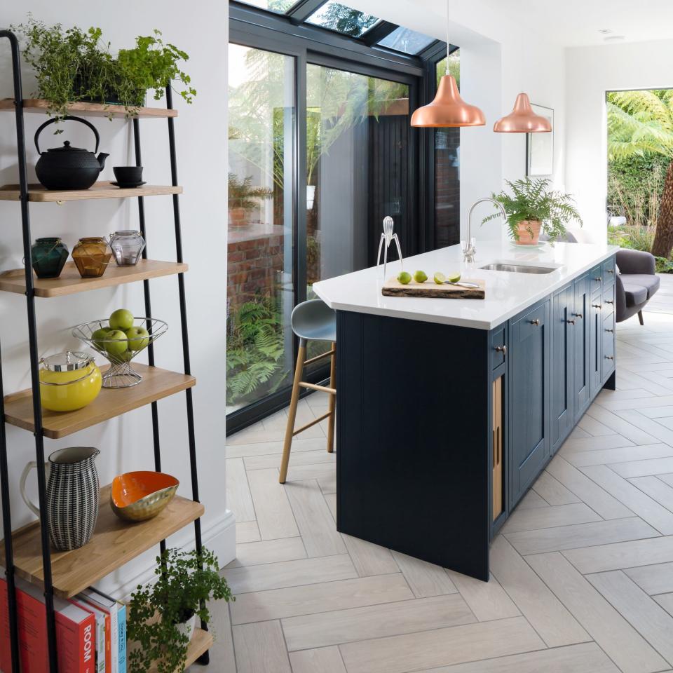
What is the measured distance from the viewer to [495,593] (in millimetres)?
2432

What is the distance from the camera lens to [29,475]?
1.88m

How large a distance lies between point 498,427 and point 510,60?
388 centimetres

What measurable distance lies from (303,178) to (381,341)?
1.88m

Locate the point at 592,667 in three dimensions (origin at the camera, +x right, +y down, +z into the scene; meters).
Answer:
(0.75, 0.97, 2.06)

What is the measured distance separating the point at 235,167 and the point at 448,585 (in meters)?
2.33

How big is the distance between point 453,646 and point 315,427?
1998 millimetres

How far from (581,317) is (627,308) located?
2115 mm

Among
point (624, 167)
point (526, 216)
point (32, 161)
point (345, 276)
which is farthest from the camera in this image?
point (624, 167)

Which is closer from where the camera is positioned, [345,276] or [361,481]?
[361,481]

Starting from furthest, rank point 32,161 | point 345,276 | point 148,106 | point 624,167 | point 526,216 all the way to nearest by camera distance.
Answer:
point 624,167 → point 526,216 → point 345,276 → point 148,106 → point 32,161

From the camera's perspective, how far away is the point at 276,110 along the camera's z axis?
3.96 meters

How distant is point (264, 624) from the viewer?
2.28 m

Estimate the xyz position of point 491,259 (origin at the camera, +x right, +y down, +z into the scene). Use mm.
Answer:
(877, -440, 4004)

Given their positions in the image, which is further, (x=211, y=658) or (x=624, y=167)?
(x=624, y=167)

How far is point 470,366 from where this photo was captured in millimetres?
2422

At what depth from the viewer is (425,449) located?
2.57 meters

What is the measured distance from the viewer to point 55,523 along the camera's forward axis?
5.63ft

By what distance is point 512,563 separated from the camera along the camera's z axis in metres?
2.62

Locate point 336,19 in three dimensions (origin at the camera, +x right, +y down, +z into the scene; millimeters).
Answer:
(-2, -1964, 4367)

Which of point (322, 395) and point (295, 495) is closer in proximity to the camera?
point (295, 495)

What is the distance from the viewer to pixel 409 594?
2443 millimetres

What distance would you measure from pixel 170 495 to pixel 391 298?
1194 mm
